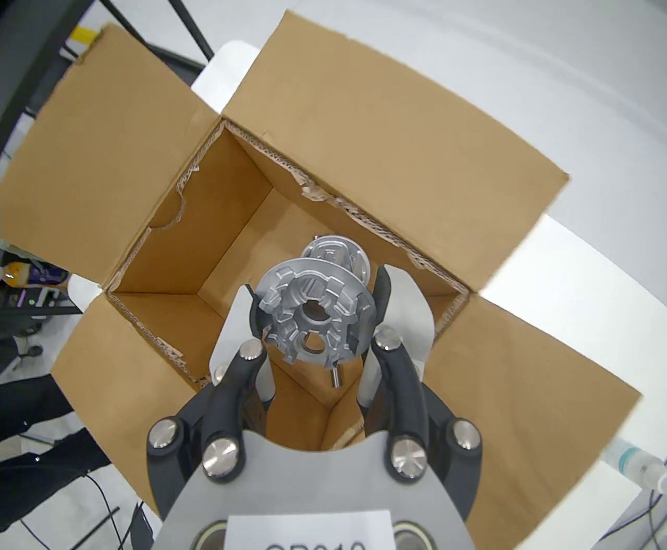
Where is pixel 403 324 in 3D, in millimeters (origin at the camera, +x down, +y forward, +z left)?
(18, 92, -28)

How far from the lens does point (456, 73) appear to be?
39.27 inches

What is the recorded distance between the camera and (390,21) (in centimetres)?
105.1

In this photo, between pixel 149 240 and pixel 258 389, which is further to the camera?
pixel 149 240

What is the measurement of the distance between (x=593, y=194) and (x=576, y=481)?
48.40 inches

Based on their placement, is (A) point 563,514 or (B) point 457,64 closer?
(A) point 563,514

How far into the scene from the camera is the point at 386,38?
1.051 m

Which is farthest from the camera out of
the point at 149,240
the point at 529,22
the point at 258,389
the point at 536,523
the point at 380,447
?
the point at 529,22

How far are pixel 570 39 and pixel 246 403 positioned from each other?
5.774 ft

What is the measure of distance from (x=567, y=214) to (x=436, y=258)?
1092mm

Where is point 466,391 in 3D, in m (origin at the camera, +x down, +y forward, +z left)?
(0.091, 0.193, -0.109)

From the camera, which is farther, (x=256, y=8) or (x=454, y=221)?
(x=256, y=8)

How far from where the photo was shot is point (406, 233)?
0.219 meters

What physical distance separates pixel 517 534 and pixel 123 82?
475mm

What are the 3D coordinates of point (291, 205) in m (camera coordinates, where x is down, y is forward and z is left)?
(-0.110, 0.403, 0.056)

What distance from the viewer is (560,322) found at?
1.095ft

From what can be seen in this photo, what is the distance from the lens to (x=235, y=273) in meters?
0.410

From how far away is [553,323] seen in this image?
1.101 ft

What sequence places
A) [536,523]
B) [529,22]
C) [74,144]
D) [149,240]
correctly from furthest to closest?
[529,22] > [149,240] > [74,144] > [536,523]

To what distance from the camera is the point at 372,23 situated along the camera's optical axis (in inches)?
41.86

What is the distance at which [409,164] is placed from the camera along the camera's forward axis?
21.7 centimetres

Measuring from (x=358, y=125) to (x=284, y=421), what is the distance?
31.6cm

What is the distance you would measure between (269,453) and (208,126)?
0.975 ft
